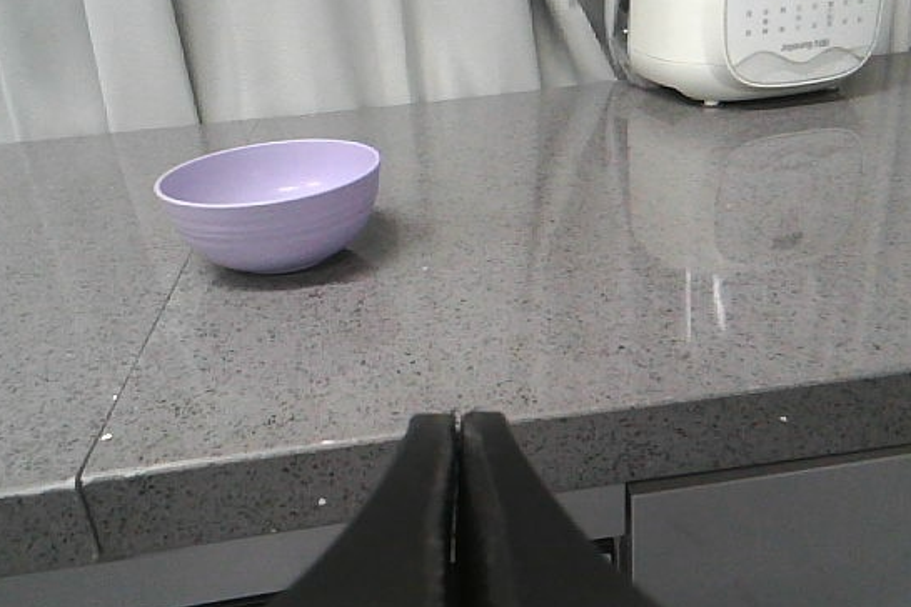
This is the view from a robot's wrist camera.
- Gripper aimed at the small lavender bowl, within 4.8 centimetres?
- nope
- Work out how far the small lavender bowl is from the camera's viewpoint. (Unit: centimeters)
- 44.4 centimetres
